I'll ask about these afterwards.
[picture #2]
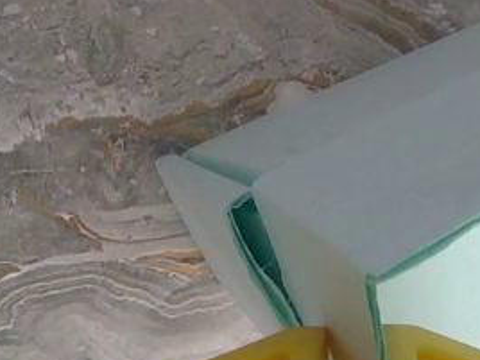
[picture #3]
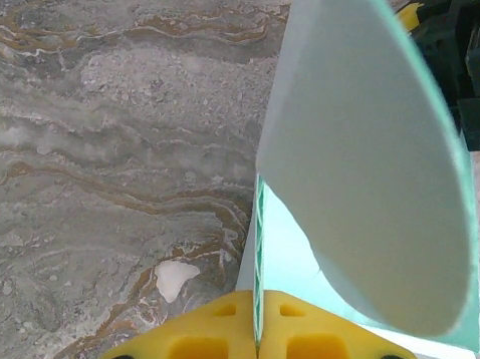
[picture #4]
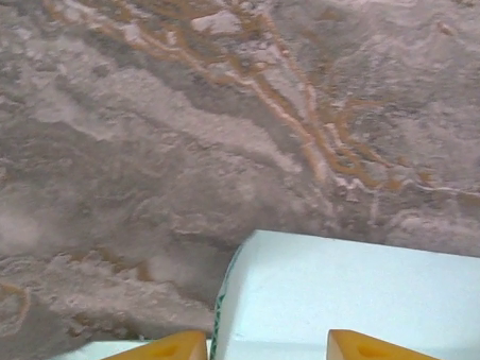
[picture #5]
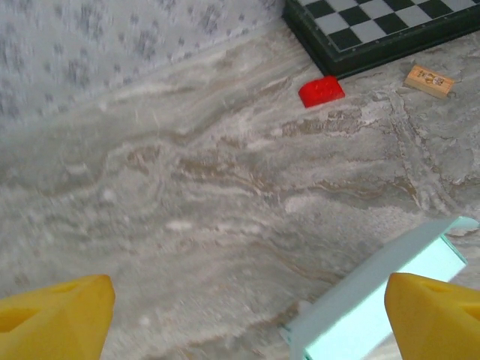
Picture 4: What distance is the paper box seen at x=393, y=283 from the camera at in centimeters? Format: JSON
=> {"value_cm": 15.6}
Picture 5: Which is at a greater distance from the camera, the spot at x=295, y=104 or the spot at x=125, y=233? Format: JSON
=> {"value": "spot at x=295, y=104"}
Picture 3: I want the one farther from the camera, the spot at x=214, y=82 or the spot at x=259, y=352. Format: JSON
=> {"value": "spot at x=214, y=82"}
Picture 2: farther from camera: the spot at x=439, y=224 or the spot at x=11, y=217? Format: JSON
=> {"value": "spot at x=11, y=217"}
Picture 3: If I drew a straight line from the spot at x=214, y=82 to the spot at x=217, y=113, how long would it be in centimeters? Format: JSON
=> {"value_cm": 2.2}
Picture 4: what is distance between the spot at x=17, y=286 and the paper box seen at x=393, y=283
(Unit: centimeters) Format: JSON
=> {"value_cm": 12.9}
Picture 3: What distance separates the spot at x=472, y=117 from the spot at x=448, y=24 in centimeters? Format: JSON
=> {"value_cm": 4.5}
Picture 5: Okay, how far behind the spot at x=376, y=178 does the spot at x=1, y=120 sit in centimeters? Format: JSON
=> {"value_cm": 7.1}
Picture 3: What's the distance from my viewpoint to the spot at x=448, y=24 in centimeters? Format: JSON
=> {"value_cm": 17.6}
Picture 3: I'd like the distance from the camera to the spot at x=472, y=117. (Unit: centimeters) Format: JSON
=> {"value_cm": 17.9}
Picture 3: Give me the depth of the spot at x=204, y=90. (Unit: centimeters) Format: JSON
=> {"value_cm": 23.8}
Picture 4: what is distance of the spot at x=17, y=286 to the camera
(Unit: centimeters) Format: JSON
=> {"value_cm": 12.4}
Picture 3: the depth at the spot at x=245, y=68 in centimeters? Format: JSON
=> {"value_cm": 25.3}
